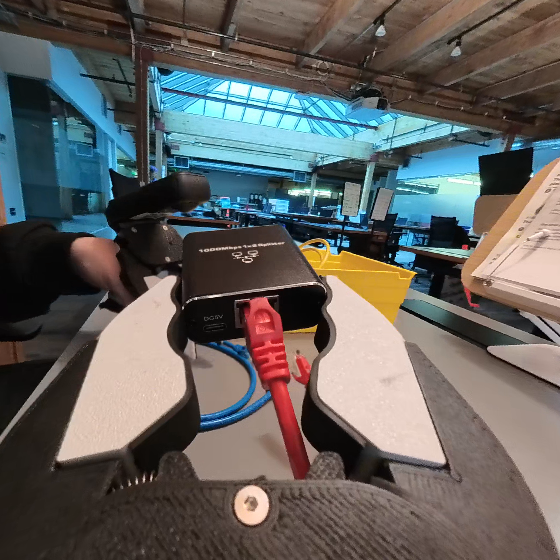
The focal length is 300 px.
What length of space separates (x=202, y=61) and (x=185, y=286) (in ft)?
19.463

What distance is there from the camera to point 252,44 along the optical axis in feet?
15.668

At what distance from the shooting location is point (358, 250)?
160.70 inches

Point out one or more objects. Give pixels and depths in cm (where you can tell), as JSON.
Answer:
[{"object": "red ethernet cord", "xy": [267, 342]}, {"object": "black metal switch box", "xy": [244, 273], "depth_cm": 11.7}]

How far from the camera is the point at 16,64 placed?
407.5 centimetres

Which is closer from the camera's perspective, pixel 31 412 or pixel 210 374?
pixel 31 412

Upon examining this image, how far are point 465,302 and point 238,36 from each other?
16.094ft

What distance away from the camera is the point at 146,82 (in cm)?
460.3

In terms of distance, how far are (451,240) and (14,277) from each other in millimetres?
5009

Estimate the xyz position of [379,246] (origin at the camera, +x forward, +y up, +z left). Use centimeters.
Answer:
(403.9, 40.6, -124.9)

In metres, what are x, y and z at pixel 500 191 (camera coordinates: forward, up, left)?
(1.873, 0.489, -1.236)

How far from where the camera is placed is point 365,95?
5.273 m

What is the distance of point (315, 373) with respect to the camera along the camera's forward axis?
80 mm

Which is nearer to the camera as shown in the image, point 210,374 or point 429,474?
point 429,474

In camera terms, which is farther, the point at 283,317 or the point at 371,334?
the point at 283,317

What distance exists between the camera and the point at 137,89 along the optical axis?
458.6cm

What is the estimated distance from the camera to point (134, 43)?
14.219ft

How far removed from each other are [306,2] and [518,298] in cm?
505.8
